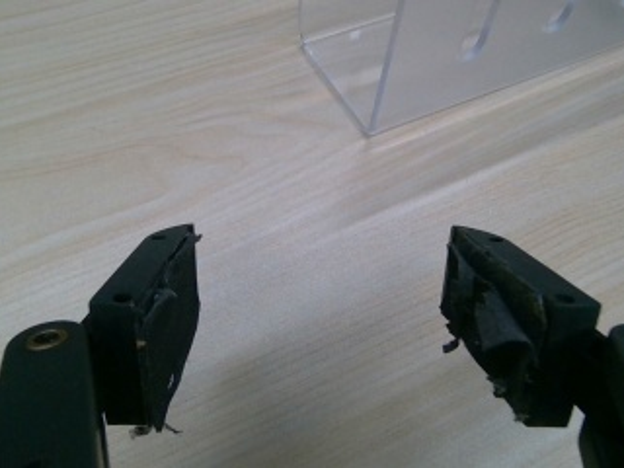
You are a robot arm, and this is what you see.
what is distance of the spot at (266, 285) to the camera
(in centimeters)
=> It's about 14.7 cm away.
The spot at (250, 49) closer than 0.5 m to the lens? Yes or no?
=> Yes.
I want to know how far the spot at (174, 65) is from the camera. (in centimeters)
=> I'd say 20.0 cm.
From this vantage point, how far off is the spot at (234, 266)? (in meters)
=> The spot at (234, 266) sits about 0.150 m away.
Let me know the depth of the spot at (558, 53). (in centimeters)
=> It's roughly 19.7 cm from the lens.
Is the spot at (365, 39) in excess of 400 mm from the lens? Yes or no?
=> No.
